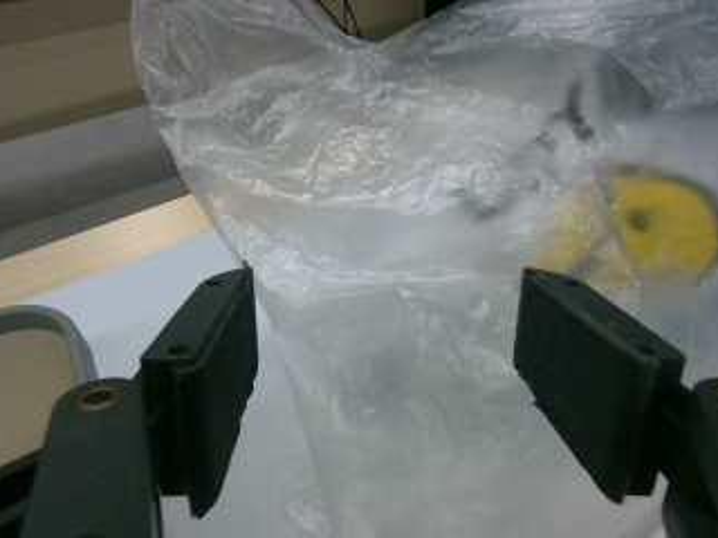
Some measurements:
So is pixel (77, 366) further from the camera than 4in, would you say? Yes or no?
yes
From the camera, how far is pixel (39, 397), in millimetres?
229
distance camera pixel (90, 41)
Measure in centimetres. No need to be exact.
129
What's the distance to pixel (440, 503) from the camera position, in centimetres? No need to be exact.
22
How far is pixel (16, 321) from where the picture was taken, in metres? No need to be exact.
0.20
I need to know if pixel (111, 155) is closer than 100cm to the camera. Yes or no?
no
